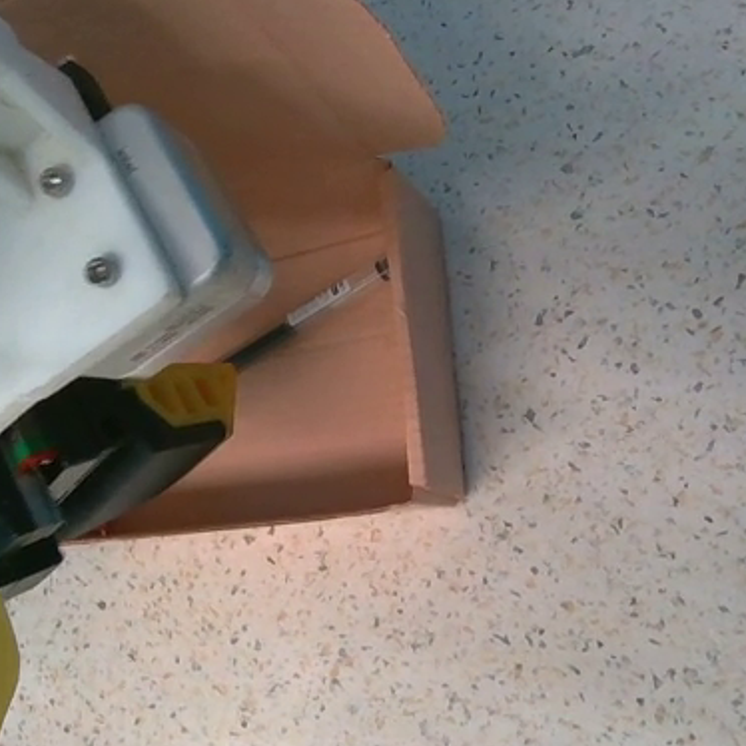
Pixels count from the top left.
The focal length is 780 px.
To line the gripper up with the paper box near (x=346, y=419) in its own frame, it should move 1.7 cm left and 7.5 cm down.
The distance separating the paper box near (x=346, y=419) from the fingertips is 18.2 cm.
